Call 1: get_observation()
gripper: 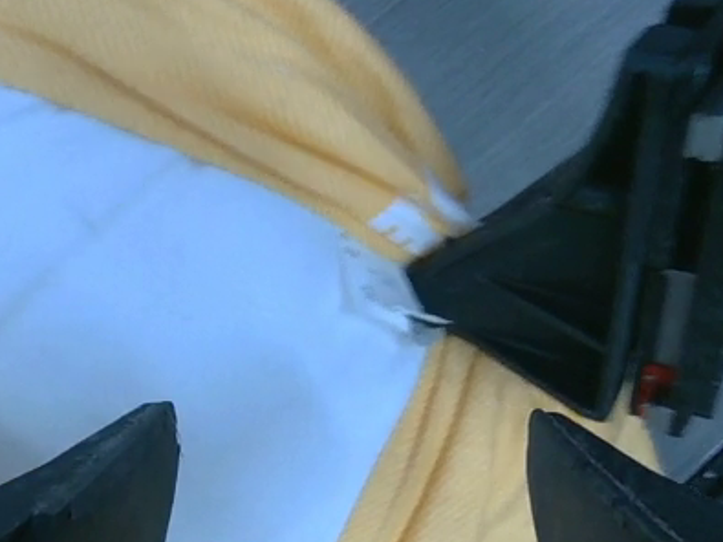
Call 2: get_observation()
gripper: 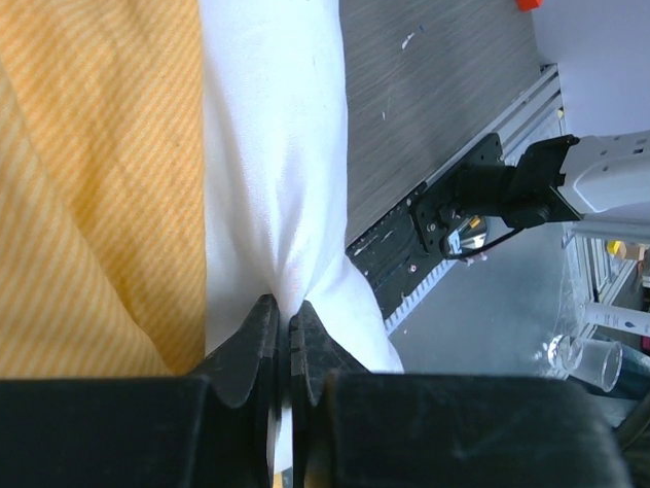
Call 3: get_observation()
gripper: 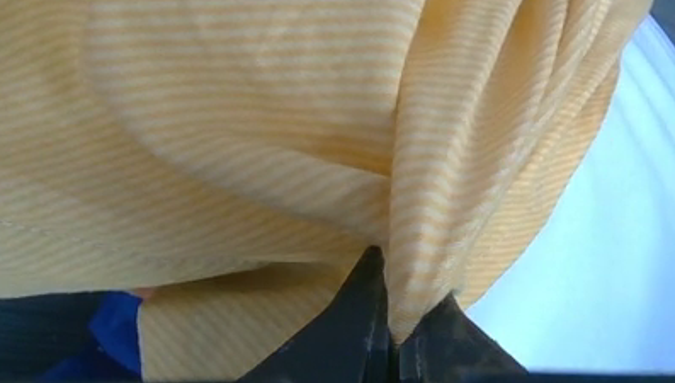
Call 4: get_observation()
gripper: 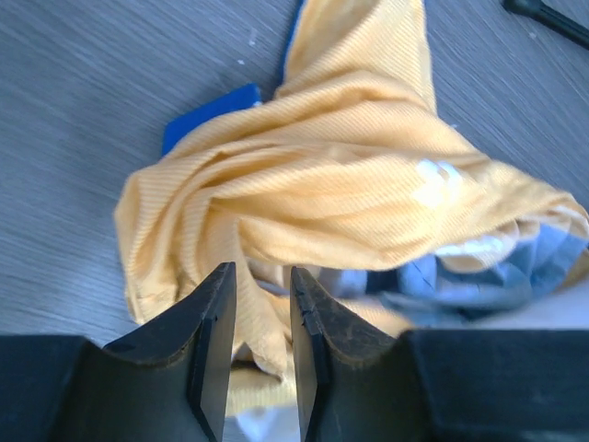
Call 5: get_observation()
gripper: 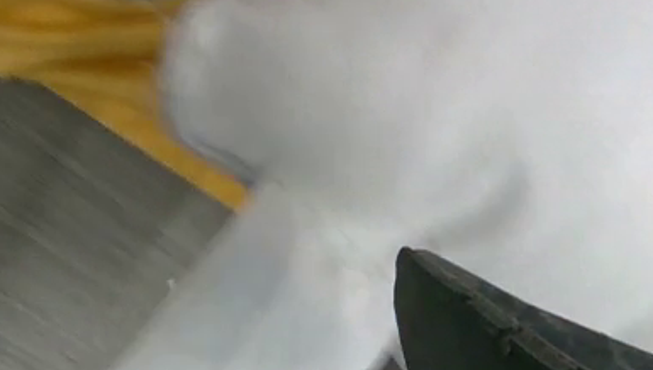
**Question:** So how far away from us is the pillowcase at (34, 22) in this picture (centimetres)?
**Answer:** 24.1 cm

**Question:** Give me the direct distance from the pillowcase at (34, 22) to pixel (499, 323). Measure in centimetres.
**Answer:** 19.6 cm

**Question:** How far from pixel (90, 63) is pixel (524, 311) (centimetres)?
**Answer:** 18.8 cm

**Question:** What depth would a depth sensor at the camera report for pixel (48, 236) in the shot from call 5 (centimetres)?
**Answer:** 25.9 cm

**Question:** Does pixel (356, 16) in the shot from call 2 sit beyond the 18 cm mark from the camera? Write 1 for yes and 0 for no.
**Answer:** 1

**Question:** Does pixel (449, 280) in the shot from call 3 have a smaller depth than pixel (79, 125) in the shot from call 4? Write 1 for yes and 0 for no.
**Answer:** 1

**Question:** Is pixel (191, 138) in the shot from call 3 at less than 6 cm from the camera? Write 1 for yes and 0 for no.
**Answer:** 0

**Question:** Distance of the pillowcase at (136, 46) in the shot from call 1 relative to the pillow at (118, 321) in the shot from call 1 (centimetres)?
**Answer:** 8.0 cm

